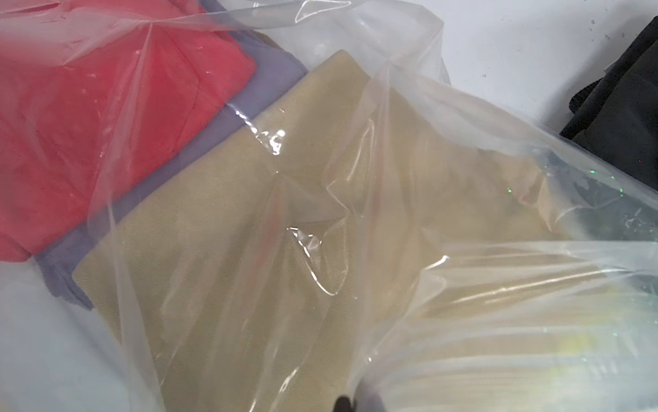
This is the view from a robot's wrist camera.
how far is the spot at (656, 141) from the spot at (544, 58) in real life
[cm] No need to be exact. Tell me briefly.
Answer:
The real-world distance between the spot at (544, 58) and the spot at (656, 141) is approximately 15 cm.
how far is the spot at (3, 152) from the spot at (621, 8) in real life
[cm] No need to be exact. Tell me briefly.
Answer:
The real-world distance between the spot at (621, 8) and the spot at (3, 152) is approximately 60 cm.
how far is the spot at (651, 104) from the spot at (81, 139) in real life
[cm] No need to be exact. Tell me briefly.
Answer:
The real-world distance between the spot at (81, 139) and the spot at (651, 104) is approximately 44 cm.
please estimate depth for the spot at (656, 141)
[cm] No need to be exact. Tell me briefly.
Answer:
From where the picture was taken, the spot at (656, 141) is about 28 cm away.
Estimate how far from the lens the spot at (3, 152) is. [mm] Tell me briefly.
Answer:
The depth of the spot at (3, 152) is 263 mm.
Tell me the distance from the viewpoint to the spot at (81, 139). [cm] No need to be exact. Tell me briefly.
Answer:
The spot at (81, 139) has a depth from the camera of 27 cm.
